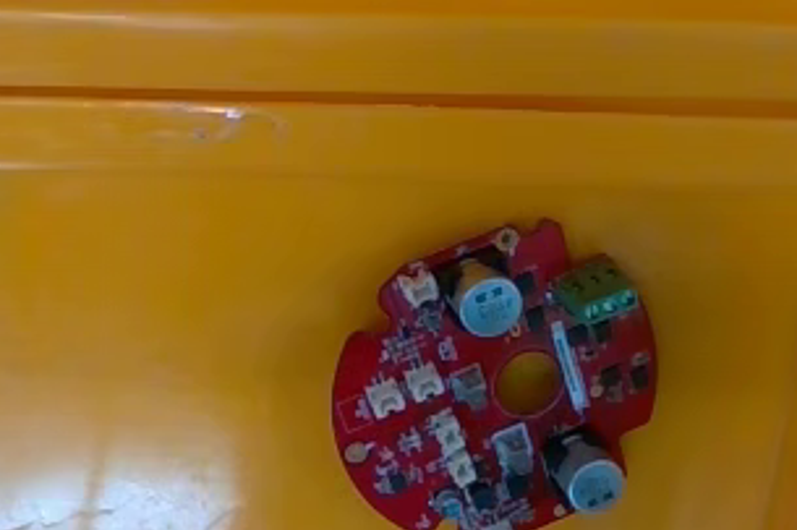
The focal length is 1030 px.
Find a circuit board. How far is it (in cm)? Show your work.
Pixel: (448, 405)
Opposite edges: (341, 452), (651, 334)
Apparent size = √((651 − 341)² + (452 − 334)²) = 332 px
Actual size ≈ 9.0 cm
Depth = focal length × actual size ÷ apparent size = 1030 × 9.0 ÷ 332 = 27.9 cm
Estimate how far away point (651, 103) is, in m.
0.198
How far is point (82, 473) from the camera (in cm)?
28.7
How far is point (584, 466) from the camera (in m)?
0.270
